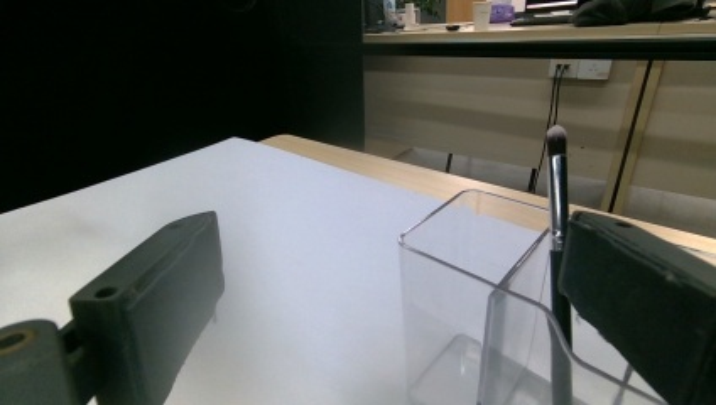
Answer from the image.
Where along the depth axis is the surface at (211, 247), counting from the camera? 0.083 m, roughly.
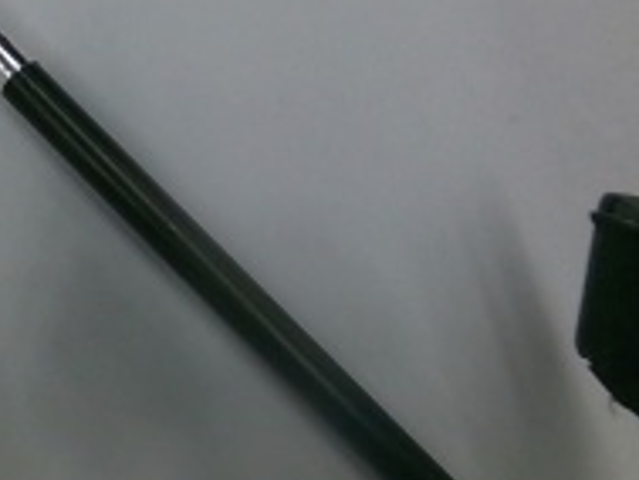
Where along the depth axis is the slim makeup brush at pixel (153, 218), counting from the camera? 0.108 m, roughly.
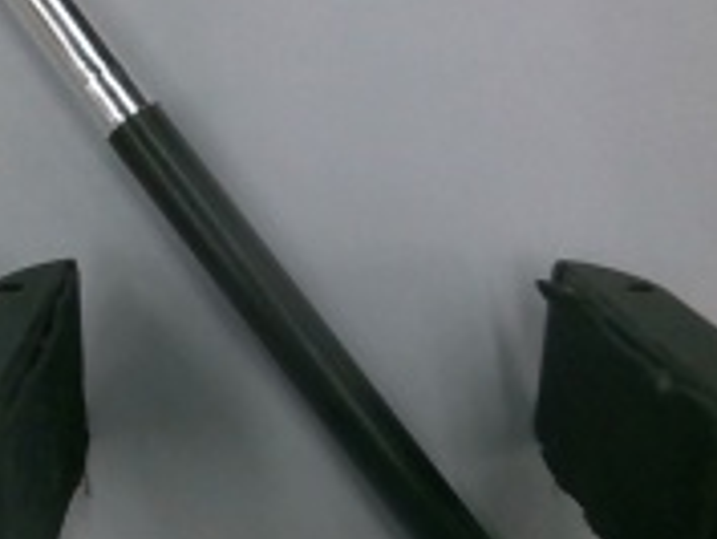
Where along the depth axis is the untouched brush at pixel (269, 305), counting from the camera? 0.103 m, roughly.
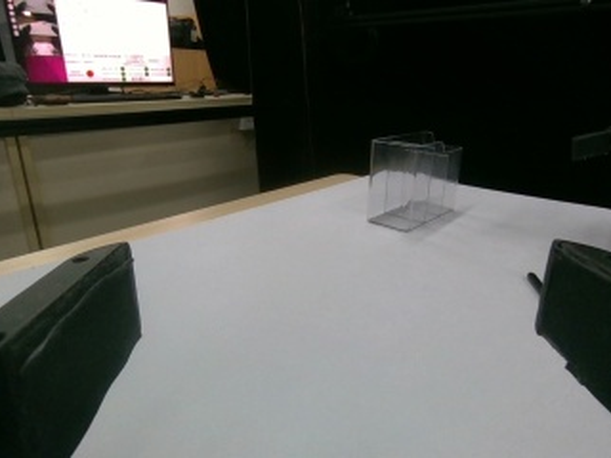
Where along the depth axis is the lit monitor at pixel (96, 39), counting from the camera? 1.610 m, roughly.
